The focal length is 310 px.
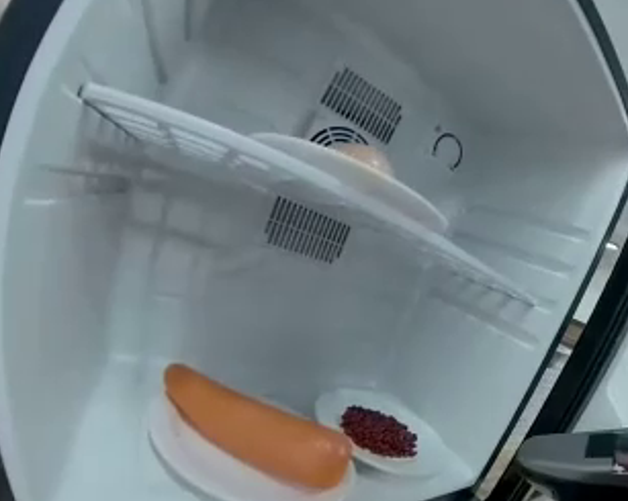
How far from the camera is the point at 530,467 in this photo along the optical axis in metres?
0.13

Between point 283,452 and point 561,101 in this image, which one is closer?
point 283,452

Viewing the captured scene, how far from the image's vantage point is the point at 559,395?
0.21 m

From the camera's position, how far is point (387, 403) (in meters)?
0.38

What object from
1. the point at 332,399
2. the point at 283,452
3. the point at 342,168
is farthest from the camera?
the point at 332,399

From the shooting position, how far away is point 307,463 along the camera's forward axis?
0.19 m

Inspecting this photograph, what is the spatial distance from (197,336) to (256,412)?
0.14 metres

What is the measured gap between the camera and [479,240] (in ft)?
1.17

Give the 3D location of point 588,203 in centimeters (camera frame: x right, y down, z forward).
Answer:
(26.3, -7.0, 24.2)

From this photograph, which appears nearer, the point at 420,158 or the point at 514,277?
the point at 514,277

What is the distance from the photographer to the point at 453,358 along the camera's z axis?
327mm

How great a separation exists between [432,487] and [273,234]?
31.2cm

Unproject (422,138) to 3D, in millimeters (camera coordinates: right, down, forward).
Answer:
(122, -144, 379)

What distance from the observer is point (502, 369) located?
26.2cm

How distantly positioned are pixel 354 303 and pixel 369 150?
217mm

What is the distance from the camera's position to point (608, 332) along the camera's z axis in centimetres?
19.0

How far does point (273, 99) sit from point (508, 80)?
224 mm
